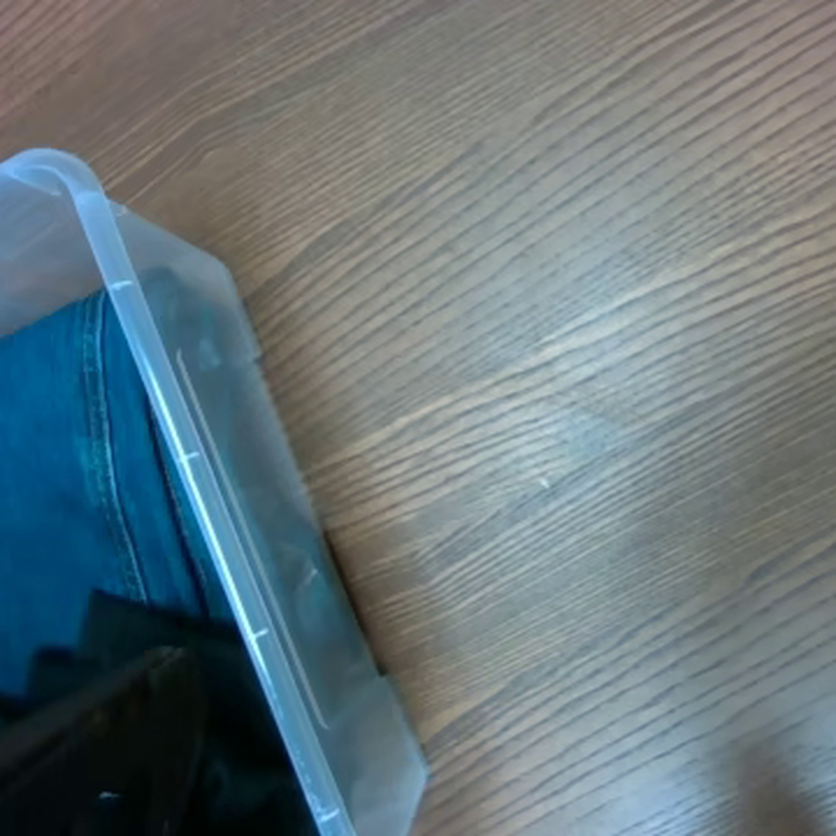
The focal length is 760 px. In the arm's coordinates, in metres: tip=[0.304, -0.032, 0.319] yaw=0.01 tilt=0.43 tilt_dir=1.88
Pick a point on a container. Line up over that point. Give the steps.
Container: pixel (19, 242)
Spot straight below the gripper: (609, 464)
Gap right in the picture ≈ -0.282 m
Gap up in the picture ≈ 0.111 m
Picture right, in the arm's axes = (cos(yaw), sin(yaw)) = (cos(0.01), sin(0.01)) = (1.000, 0.010)
Picture up, in the arm's axes = (-sin(yaw), cos(yaw)) = (-0.010, 1.000)
Move = gap right × picture right + gap up × picture up = -0.282 × (1.000, 0.010) + 0.111 × (-0.010, 1.000) = (-0.283, 0.108) m
Target = tip + move = (0.304, -0.032) + (-0.283, 0.108) = (0.021, 0.076) m
Length of the move = √((-0.283)² + 0.108²) = 0.303 m
Lined up to begin with (within 0.02 m)? 0.303 ≥ 0.02, so no
